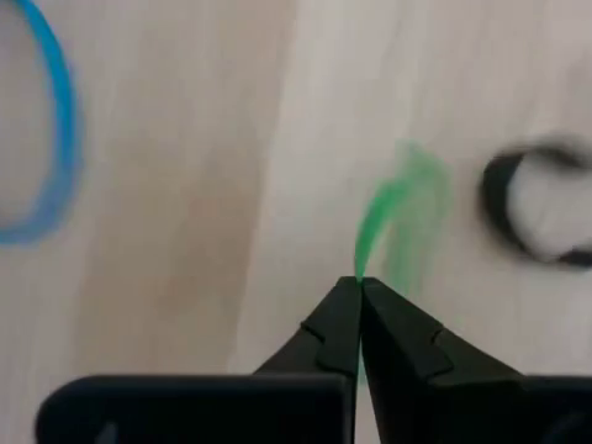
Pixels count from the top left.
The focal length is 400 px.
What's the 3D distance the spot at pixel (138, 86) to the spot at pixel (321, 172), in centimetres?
6.4 cm

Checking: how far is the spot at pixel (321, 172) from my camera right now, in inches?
5.4 in

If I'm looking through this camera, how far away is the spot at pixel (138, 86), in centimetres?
12.8 cm

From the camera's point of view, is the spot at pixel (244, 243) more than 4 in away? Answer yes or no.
yes

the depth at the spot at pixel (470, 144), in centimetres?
14.7 cm

